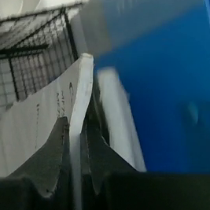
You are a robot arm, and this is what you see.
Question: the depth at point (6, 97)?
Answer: 391 millimeters

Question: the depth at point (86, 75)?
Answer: 128 millimeters

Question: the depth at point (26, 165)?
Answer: 90 millimeters

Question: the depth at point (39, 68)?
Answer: 413 millimeters

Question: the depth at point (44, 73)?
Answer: 410 millimeters

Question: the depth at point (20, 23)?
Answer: 273 millimeters

